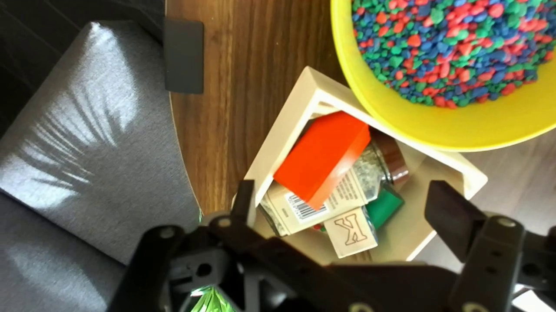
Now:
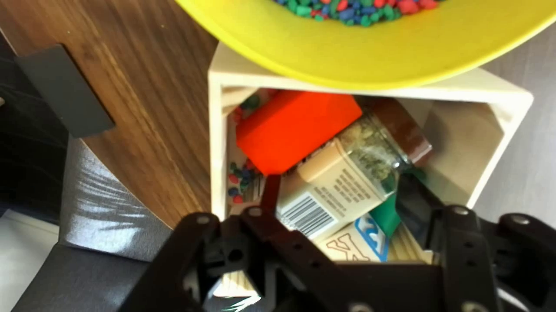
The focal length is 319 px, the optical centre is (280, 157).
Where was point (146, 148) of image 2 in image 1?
[213, 119]
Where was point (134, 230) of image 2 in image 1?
[70, 193]
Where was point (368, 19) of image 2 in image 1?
[415, 99]
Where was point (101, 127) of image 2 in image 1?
[191, 90]
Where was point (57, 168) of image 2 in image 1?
[8, 101]
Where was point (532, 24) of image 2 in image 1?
[504, 140]
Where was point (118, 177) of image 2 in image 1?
[178, 132]
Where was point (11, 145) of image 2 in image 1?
out of view
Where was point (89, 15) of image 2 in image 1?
[233, 15]
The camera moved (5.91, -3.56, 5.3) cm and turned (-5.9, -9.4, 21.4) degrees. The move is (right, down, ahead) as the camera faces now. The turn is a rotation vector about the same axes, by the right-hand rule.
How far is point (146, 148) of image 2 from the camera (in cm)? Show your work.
In image 1: (213, 119)
Lens distortion: small
With the camera's turn undone = (213, 119) rotated by (5.9, 9.4, -21.4) degrees = (249, 105)
Shift in x = 249 − 146 = 103 px
Pixels from centre = 249 − 280 = -31 px
Depth = (focal length × move right − pixels from centre × move ahead) ÷ shift = (319 × 5.91 − (-31) × 5.3) ÷ 103 = (1885.29 − (-164.3)) ÷ 103 = 2049.59 ÷ 103 = 19.9 cm
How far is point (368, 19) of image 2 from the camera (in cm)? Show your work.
In image 1: (415, 99)
Lens distortion: small
With the camera's turn undone = (415, 99) rotated by (5.9, 9.4, -21.4) degrees = (445, -3)
Shift in x = 445 − 368 = 77 px
Pixels from centre = 445 − 280 = 165 px
Depth = (focal length × move right − pixels from centre × move ahead) ÷ shift = (319 × 5.91 − 165 × 5.3) ÷ 77 = (1885.29 − 874.5) ÷ 77 = 1010.79 ÷ 77 = 13.1 cm
